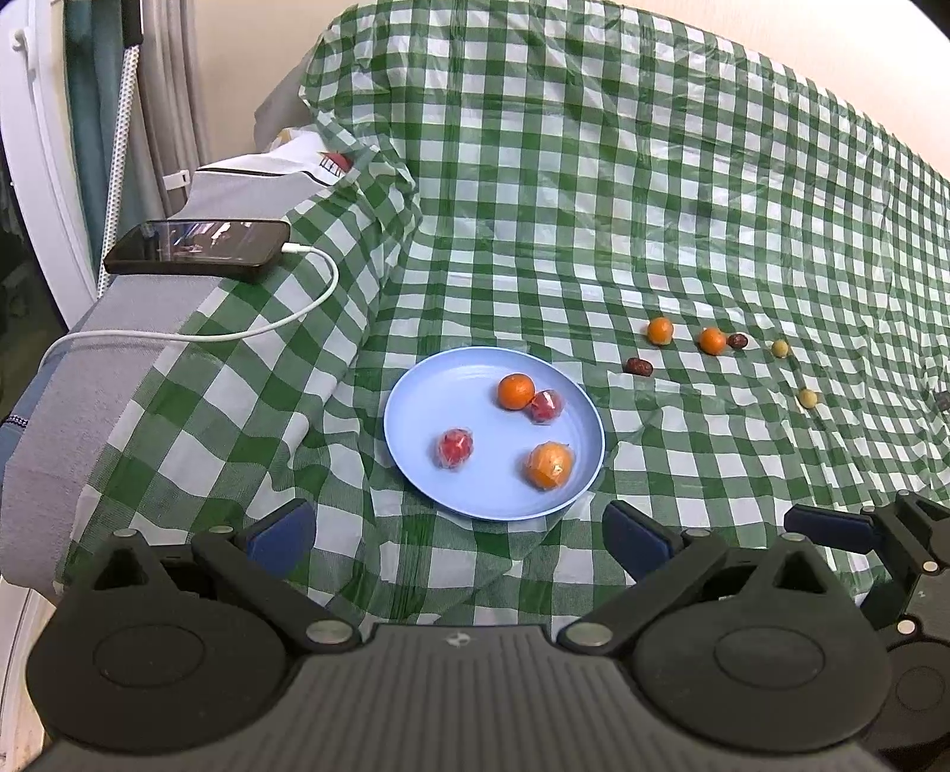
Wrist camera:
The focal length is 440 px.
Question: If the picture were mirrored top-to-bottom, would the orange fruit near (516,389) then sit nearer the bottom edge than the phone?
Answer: No

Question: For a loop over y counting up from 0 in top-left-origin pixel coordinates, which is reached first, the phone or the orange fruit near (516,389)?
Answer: The phone

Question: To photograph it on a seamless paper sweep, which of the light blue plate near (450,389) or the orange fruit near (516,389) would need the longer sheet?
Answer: The light blue plate

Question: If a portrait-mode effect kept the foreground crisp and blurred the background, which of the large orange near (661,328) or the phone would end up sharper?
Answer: The phone

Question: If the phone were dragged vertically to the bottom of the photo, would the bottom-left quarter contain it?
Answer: Yes

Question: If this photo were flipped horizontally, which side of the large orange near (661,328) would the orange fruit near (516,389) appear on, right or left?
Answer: Right

